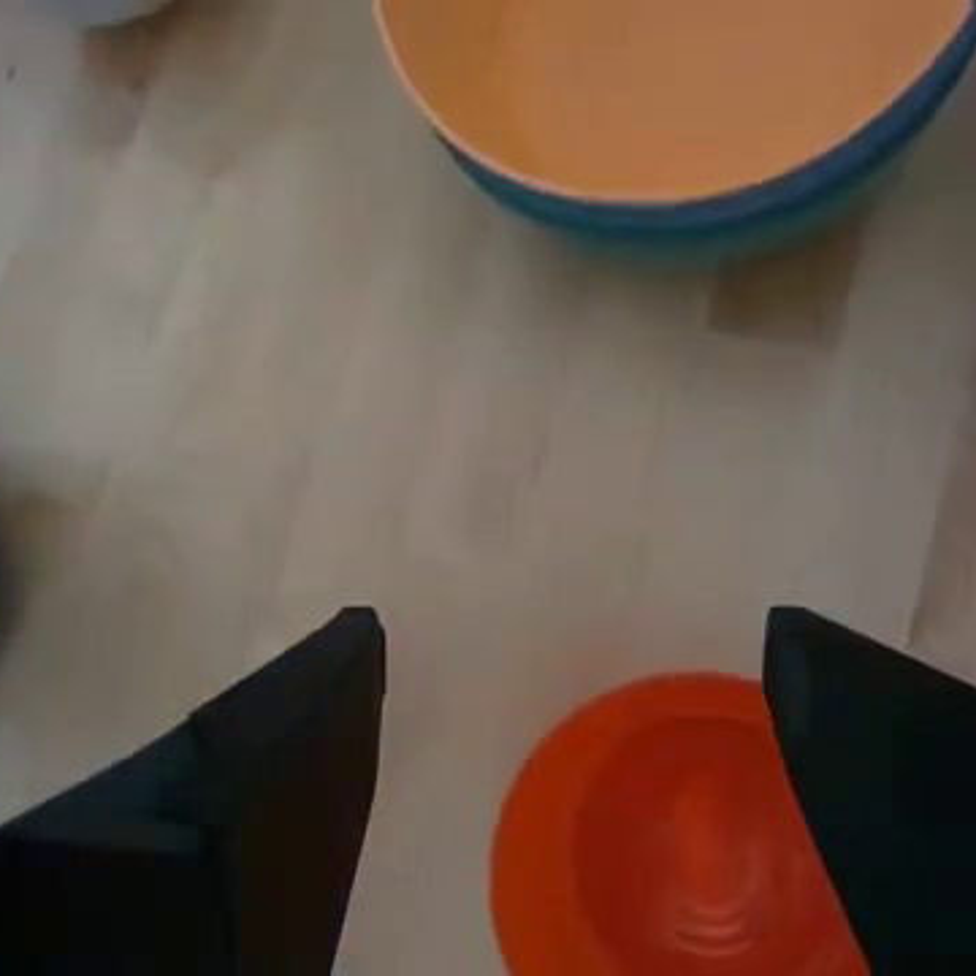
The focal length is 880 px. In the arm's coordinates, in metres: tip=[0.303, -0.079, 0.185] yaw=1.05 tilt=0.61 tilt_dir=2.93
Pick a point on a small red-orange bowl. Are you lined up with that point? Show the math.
Small red-orange bowl: at (662, 839)
Going straight down, the gripper lands at: (662, 682)
Offset right in the picture ≈ -0.002 m
Offset up in the picture ≈ -0.049 m
Picture right, in the arm's axes = (cos(yaw), sin(yaw)) = (cos(1.05), sin(1.05)) = (0.498, 0.867)
Picture up, in the arm's axes = (-sin(yaw), cos(yaw)) = (-0.867, 0.498)
Move = offset right · picture right + offset up · picture up = -0.002 · (0.498, 0.867) + (-0.049) · (-0.867, 0.498) = (0.041, -0.026) m
Target = tip + move = (0.303, -0.079) + (0.041, -0.026) = (0.344, -0.105) m
Length of the move = √(0.041² + (-0.026)²) = 0.049 m
Lined up (within 0.02 m)? 0.049 ≥ 0.02, so no
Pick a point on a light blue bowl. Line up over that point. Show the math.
Light blue bowl: at (719, 212)
Going straight down, the gripper lands at: (662, 682)
Offset right in the picture ≈ 0.024 m
Offset up in the picture ≈ 0.117 m
Picture right, in the arm's axes = (cos(yaw), sin(yaw)) = (cos(1.05), sin(1.05)) = (0.498, 0.867)
Picture up, in the arm's axes = (-sin(yaw), cos(yaw)) = (-0.867, 0.498)
Move = offset right · picture right + offset up · picture up = 0.024 · (0.498, 0.867) + 0.117 · (-0.867, 0.498) = (-0.089, 0.079) m
Target = tip + move = (0.303, -0.079) + (-0.089, 0.079) = (0.214, 0.000) m
Length of the move = √((-0.089)² + 0.079²) = 0.119 m
Lined up before moving (within 0.02 m)? 0.119 ≥ 0.02, so no
